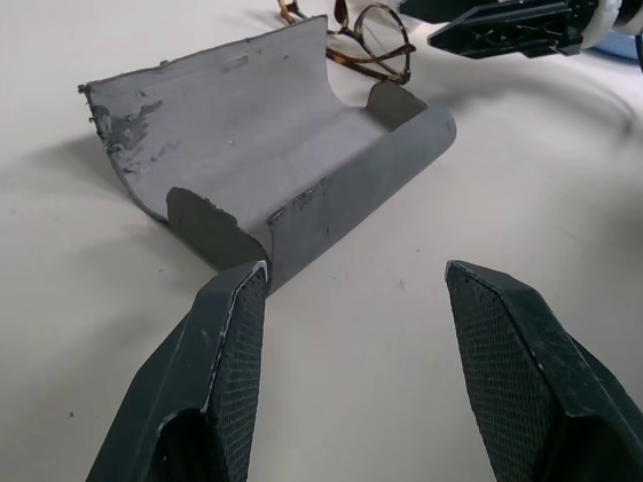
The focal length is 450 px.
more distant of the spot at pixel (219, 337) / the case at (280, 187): The case at (280, 187).
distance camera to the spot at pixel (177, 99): 8 inches.
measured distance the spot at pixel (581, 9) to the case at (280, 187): 9 inches.
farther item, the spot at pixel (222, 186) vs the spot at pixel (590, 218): The spot at pixel (590, 218).
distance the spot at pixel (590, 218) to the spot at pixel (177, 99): 9 inches.
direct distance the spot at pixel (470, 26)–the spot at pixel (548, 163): 4 inches.
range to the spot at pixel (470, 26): 10 inches.
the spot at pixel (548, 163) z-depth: 11 inches.
